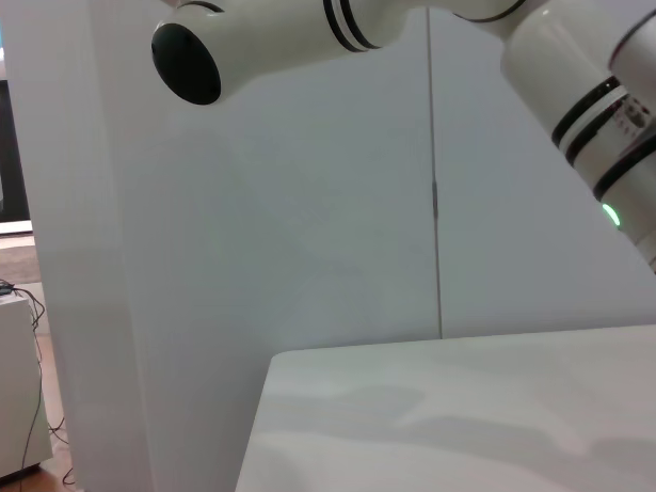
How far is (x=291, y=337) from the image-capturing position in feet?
2.694

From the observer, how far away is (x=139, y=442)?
1642mm

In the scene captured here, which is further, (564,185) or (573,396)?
(564,185)

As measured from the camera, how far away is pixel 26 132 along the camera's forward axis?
148.0 cm

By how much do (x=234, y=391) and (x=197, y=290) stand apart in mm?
139

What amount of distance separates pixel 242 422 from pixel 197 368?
0.091 m

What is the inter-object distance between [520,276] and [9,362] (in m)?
1.727

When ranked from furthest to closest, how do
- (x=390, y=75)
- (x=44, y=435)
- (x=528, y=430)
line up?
(x=44, y=435)
(x=390, y=75)
(x=528, y=430)

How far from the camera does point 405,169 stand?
0.795m

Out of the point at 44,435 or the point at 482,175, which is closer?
the point at 482,175

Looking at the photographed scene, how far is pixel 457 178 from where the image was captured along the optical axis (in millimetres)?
801

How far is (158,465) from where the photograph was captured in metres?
0.846

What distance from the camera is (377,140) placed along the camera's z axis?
2.583ft

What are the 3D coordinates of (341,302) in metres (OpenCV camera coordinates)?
(0.018, 0.072, 0.819)

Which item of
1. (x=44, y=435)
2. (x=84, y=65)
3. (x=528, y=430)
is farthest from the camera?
(x=44, y=435)

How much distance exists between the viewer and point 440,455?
1.768 ft

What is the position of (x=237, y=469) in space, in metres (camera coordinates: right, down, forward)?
(-0.118, 0.290, 0.845)

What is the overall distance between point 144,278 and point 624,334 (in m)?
0.600

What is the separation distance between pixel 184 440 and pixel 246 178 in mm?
347

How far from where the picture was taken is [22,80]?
1.453 meters

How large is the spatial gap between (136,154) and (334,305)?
303 mm

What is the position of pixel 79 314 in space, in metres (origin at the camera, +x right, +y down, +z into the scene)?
(-0.596, 0.164, 1.570)
